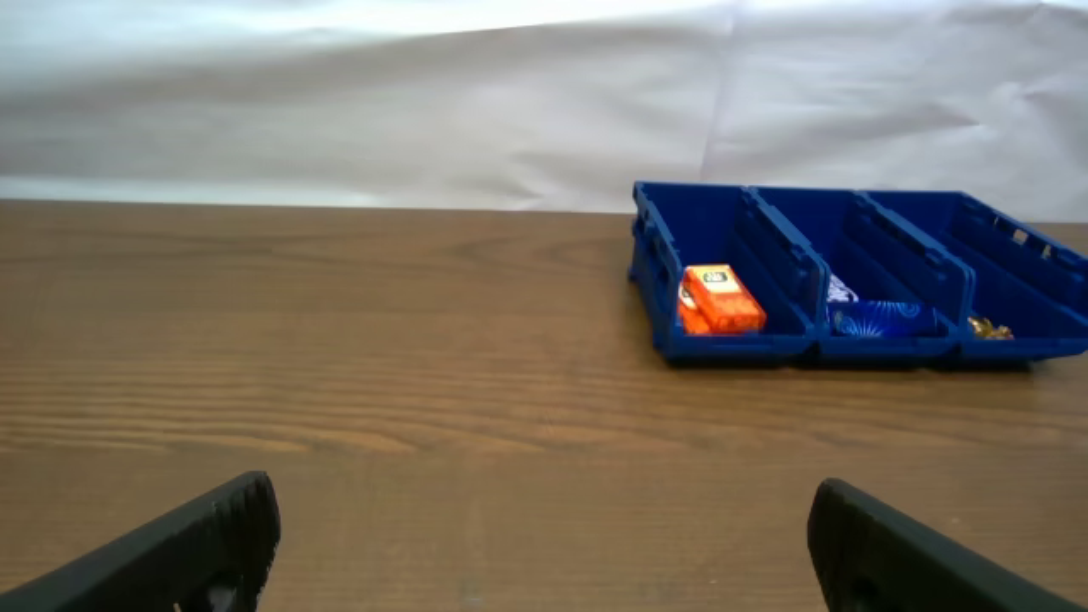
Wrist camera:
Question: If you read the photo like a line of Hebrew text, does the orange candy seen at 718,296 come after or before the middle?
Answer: before

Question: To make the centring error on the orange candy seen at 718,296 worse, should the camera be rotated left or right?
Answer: left

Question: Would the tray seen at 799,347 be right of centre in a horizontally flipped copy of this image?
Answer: no

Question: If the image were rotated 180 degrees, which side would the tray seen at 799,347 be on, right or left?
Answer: left

